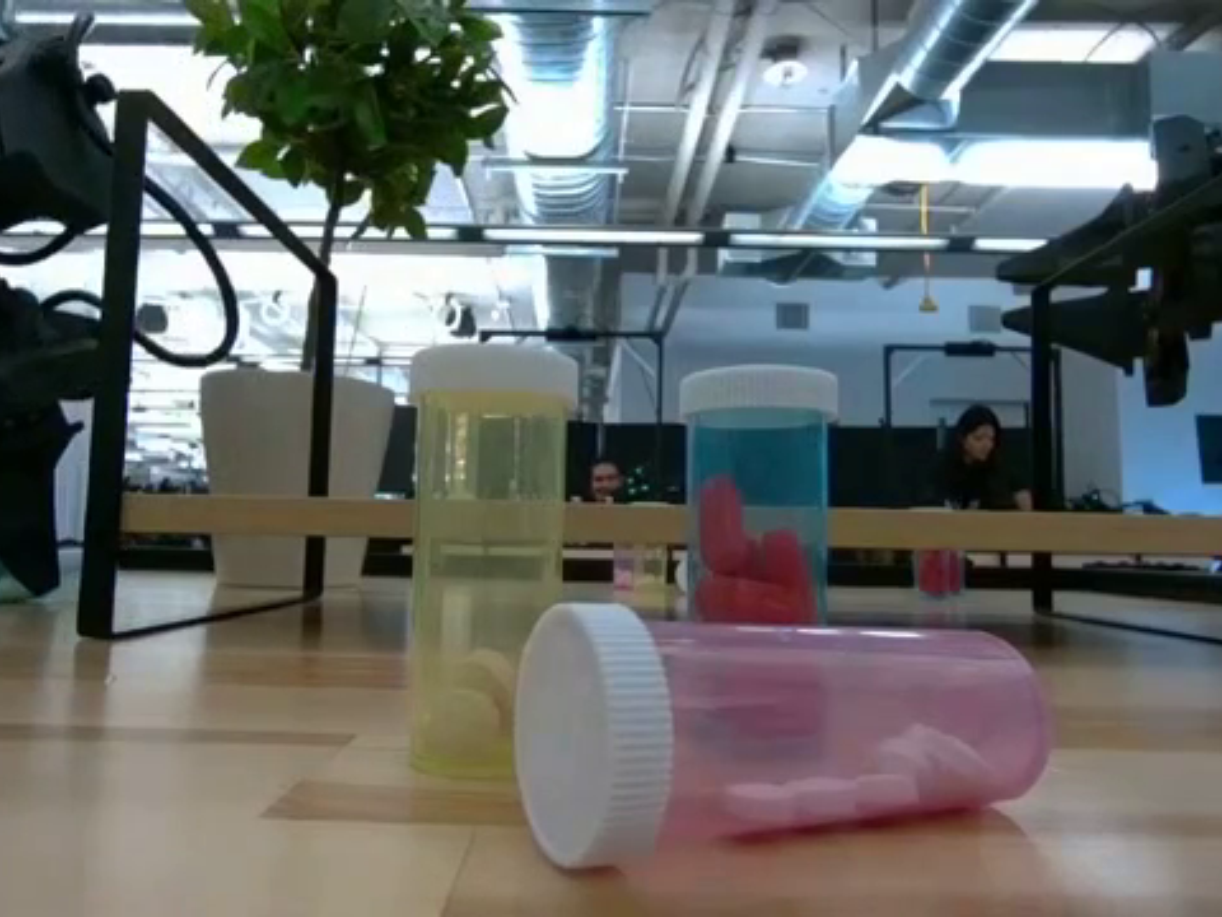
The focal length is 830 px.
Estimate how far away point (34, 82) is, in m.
0.338
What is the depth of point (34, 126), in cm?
32.7
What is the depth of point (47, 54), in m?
0.353
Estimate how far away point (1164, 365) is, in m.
0.519
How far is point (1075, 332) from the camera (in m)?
0.507
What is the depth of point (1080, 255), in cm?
46.4
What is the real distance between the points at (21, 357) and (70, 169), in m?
0.085
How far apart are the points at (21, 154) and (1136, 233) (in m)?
0.521
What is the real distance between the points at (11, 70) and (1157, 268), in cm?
56.6
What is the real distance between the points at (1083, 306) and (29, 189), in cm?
56.8
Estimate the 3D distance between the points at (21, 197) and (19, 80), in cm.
4.6
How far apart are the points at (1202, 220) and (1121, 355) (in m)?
0.101
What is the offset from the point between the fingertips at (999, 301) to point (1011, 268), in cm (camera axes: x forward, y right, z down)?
-2.5, -0.6, -1.5
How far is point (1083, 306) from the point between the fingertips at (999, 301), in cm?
5.2
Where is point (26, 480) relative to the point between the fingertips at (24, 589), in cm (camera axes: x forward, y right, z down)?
-1.2, 0.9, -5.1
